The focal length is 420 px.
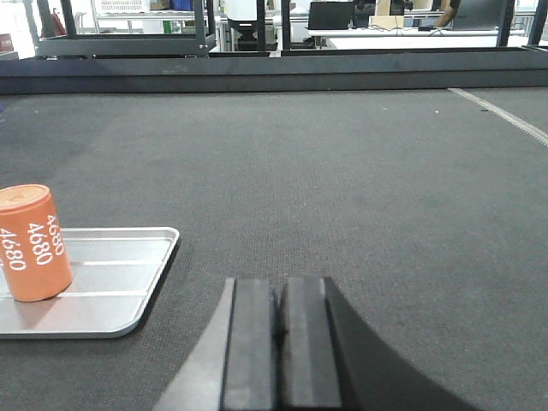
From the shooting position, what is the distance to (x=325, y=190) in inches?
19.98

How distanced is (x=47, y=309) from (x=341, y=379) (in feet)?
1.008

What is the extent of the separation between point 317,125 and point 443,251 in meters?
0.414

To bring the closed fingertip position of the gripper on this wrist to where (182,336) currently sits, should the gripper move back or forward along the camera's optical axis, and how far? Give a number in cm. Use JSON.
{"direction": "forward", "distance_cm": 17.4}

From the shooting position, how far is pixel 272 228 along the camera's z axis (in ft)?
1.401

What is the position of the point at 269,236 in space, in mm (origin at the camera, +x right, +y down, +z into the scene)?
(-5, 45, 412)

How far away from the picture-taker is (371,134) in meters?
0.700

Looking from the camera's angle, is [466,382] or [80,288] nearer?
[466,382]

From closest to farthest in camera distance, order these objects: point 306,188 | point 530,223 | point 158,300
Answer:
point 158,300, point 530,223, point 306,188

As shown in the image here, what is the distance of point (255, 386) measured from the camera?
0.075 meters

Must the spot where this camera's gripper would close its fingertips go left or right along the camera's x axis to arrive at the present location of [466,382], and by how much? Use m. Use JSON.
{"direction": "right", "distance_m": 0.116}

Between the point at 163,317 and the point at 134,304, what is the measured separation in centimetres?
3.0

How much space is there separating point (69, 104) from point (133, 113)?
0.603 ft

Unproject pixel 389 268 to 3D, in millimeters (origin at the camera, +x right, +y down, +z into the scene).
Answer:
(99, 67, 362)

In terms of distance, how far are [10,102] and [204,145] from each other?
583 mm

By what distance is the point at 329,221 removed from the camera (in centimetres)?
43.9

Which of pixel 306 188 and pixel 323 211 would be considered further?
pixel 306 188

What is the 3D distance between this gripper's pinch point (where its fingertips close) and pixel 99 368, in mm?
205

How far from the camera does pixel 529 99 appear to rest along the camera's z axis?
2.899 ft

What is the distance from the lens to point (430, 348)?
0.919 feet

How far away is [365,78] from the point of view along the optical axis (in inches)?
39.42

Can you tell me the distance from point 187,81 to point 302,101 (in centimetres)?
30.1

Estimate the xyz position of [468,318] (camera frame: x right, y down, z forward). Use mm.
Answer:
(140, 92, 305)

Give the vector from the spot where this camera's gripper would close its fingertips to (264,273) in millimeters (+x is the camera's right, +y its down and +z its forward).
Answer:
(-8, 41, 238)

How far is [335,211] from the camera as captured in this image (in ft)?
1.501

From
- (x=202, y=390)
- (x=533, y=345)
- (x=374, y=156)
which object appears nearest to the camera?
(x=202, y=390)

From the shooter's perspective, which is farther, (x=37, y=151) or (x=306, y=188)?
(x=37, y=151)
